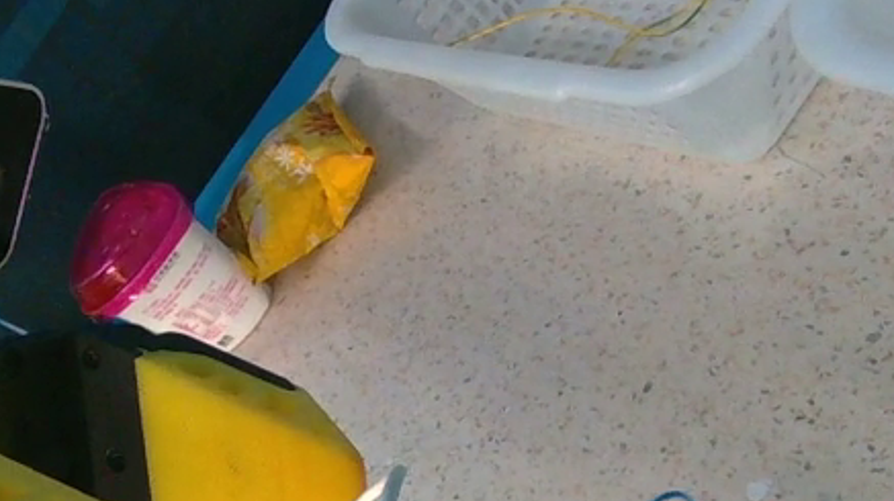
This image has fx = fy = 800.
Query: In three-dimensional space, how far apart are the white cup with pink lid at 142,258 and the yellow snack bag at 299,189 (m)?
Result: 0.109
